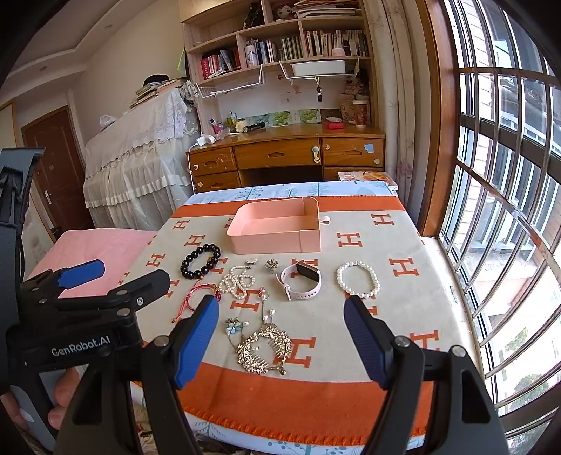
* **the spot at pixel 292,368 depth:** 229 millimetres
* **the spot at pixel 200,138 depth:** 1222 millimetres
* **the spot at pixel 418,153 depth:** 820 millimetres
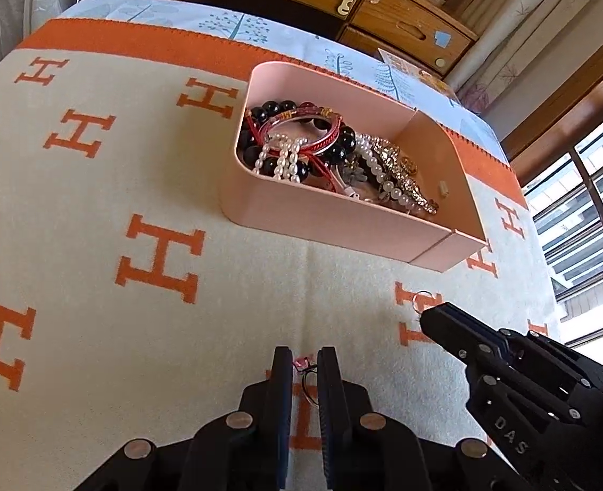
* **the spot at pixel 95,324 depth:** 138 millimetres
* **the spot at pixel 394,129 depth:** 280 millimetres
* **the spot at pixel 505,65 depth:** 720 millimetres
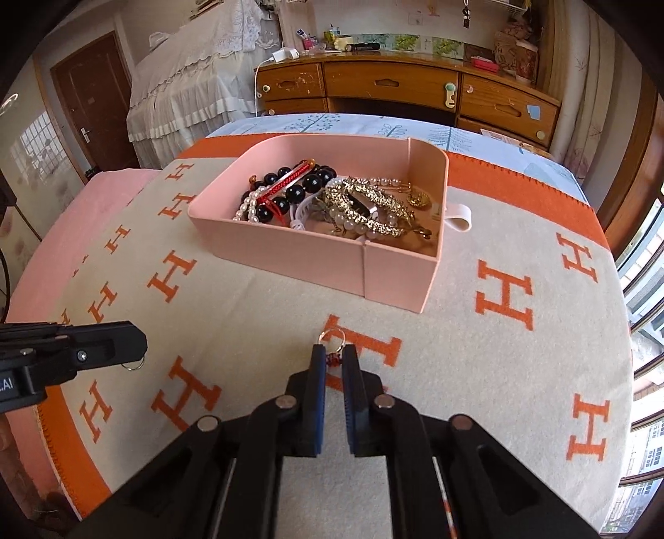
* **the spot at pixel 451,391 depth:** 117 millimetres
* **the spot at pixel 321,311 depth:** 155 millimetres
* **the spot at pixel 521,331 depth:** 127 millimetres
